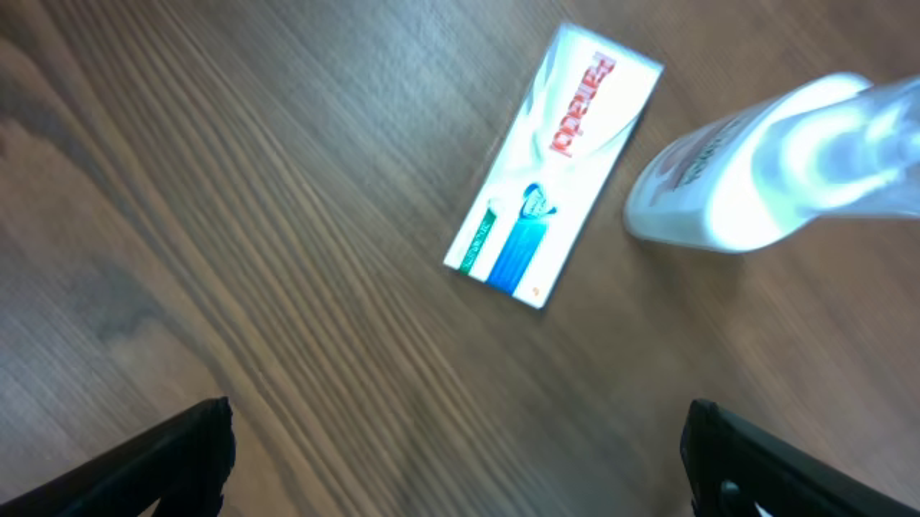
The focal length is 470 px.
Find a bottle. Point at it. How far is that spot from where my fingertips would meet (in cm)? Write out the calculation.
Where the fingertips would meet: at (456, 424), depth ≈ 9.5 cm
Bottle: at (807, 158), depth ≈ 12.3 cm
Forward = object depth - fingertip depth = 12.3 - 9.5 = 2.8 cm
Right of the fingertips ≈ 9.3 cm
Down from the fingertips ≈ -6.1 cm
Distance = √(forward² + right² + down²) = √(2.8² + 9.3² + (-6.1)²) = 11.5 cm
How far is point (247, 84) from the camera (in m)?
0.24
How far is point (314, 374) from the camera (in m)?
0.25
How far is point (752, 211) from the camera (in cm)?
14.2
